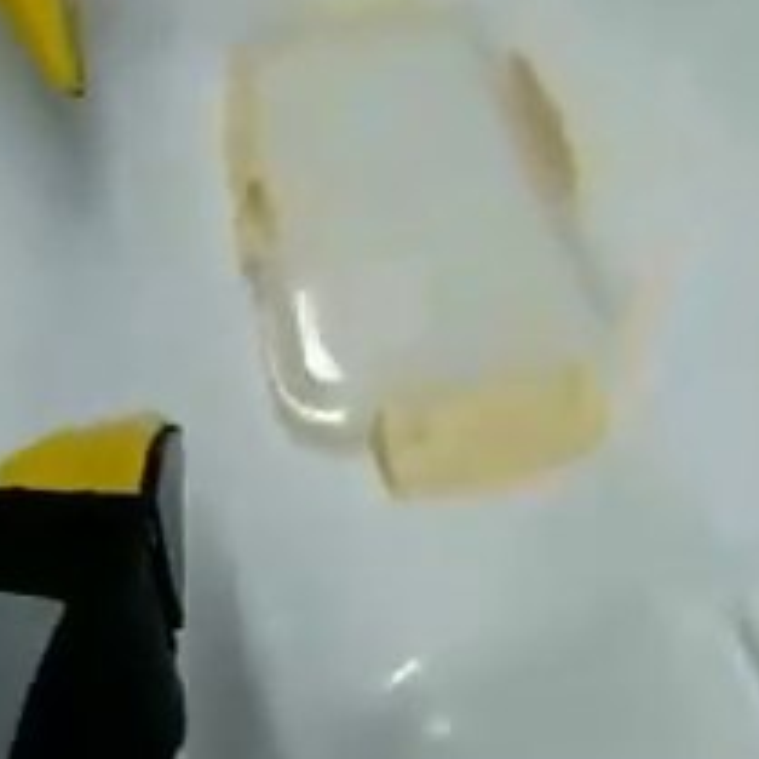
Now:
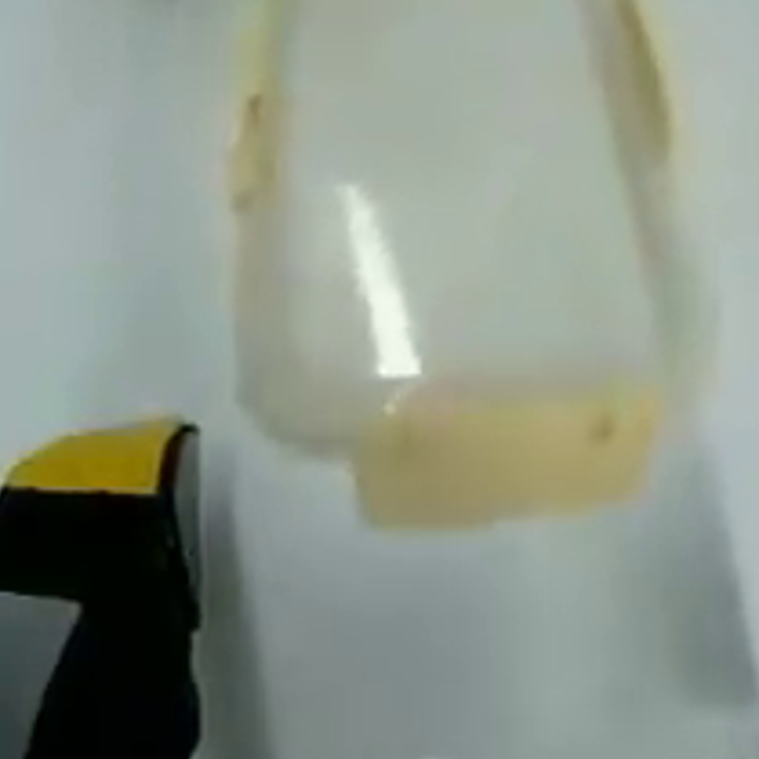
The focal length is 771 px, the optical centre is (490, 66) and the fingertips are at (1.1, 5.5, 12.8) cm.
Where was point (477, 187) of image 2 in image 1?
[431, 234]
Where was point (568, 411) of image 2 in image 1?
[538, 388]
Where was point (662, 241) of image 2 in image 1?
[586, 259]
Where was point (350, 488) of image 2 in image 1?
[377, 468]
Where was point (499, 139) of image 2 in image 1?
[441, 197]
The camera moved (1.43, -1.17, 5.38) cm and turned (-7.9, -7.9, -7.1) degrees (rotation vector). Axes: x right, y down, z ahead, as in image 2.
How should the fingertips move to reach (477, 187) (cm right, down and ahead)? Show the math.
Same point in image 1: (431, 234)
Lens distortion: small
With the camera's turn undone = (431, 234) rotated by (7.9, 7.9, 7.1) degrees = (524, 123)
Shift in y = 123 - 187 = -64 px
Pixels from centre = 123 - 66 = 57 px
Depth = (focal length * move down - pixels from centre * move ahead) / shift = (771 * (-1.17) - 57 * 5.38) / (-64) = (-902.07 - 306.66) / (-64) = -1208.73 / (-64) = 18.9 cm
Right of the camera = (x - centre x) * depth / focal length = (477 - 490) * 18.9 / 771 = -0.3 cm
Down from the camera = (y - centre y) * depth / focal length = (187 - 66) * 18.9 / 771 = 3.0 cm
From the fingertips = (right, down, depth) - fingertips = (-0.3, 3.0, 18.9) - (1.1, 5.5, 12.8) = (-1.4, -2.5, 6.1) cm
Between the fingers? no
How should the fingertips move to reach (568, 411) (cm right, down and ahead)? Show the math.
Same point in image 1: (538, 388)
Lens distortion: significant, but it mostly cancels in the depth
With the camera's turn undone = (538, 388) rotated by (7.9, 7.9, 7.1) degrees = (609, 283)
Shift in y = 283 - 411 = -128 px
Pixels from centre = 283 - 66 = 217 px
Depth = (focal length * move down - pixels from centre * move ahead) / shift = (771 * (-1.17) - 217 * 5.38) / (-128) = (-902.07 - 1167.46) / (-128) = -2069.53 / (-128) = 16.2 cm
Right of the camera ≈ 1.8 cm
Down from the camera ≈ 7.8 cm
From the fingertips = (right, down, depth) - fingertips = (1.8, 7.8, 16.2) - (1.1, 5.5, 12.8) = (0.7, 2.3, 3.4) cm
Between the fingers? no
